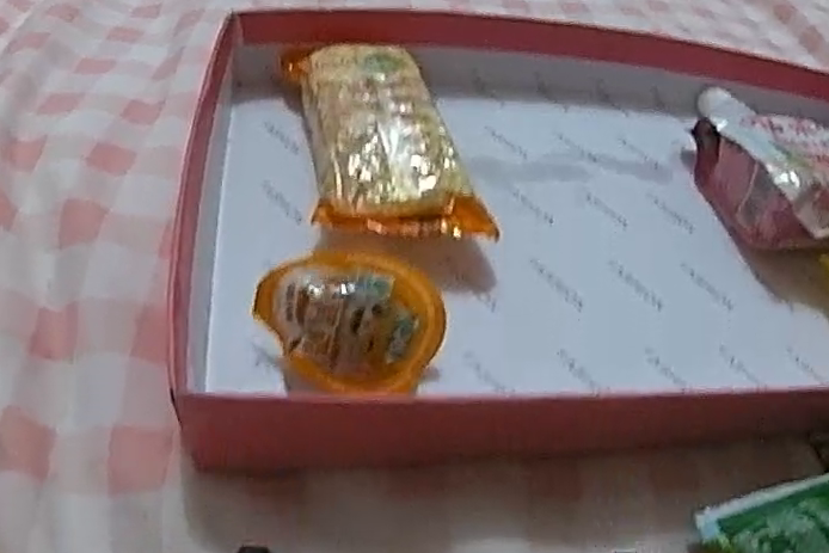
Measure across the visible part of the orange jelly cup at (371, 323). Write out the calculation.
Actual span: about 4.7 cm
Opposite edges: (258, 318), (444, 327)
Span in pixels = sqrt((444 - 258)^2 + (327 - 318)^2) = 186 px
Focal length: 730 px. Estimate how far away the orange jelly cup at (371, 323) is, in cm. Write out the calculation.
Distance from the camera = focal length * actual span / span in pixels = 730 * 4.7 / 186 = 18.4 cm
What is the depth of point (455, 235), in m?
0.223
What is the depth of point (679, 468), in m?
0.187
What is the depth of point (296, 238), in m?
0.214
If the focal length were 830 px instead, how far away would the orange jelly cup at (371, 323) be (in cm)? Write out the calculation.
Distance from the camera = focal length * actual span / span in pixels = 830 * 4.7 / 186 = 21.0 cm
